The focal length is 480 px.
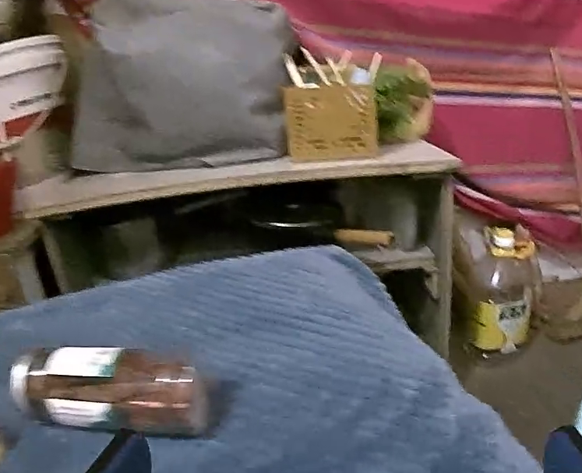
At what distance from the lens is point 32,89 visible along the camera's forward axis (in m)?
0.915

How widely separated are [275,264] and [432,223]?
17.80 inches

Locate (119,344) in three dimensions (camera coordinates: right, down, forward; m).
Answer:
(-0.157, 0.093, 0.411)

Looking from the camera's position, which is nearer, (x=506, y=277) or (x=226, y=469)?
(x=226, y=469)

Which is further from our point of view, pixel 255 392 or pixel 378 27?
pixel 378 27

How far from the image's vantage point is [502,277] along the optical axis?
1.073m

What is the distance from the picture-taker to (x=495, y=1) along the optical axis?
1.083m

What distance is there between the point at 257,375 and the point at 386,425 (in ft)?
0.359

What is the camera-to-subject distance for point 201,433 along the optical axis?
0.968 ft

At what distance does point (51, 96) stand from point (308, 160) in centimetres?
61.7

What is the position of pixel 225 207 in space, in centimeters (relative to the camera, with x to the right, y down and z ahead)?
(-13.6, -6.1, 99.4)

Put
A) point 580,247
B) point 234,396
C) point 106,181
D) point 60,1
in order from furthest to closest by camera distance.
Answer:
point 580,247, point 60,1, point 106,181, point 234,396

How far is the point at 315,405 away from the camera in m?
0.309

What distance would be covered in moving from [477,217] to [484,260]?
21.3 centimetres

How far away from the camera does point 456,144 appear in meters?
1.229

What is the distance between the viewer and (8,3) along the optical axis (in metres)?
0.857

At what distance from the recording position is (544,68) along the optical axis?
3.887 feet

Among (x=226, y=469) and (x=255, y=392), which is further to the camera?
(x=255, y=392)

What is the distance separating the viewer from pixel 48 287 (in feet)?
2.769

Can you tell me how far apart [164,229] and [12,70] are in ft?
1.630

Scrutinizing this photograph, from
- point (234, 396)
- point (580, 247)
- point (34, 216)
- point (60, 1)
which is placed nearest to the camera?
point (234, 396)

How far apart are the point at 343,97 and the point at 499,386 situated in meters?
0.749

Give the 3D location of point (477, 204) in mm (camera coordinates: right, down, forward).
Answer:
(515, -98, 1269)
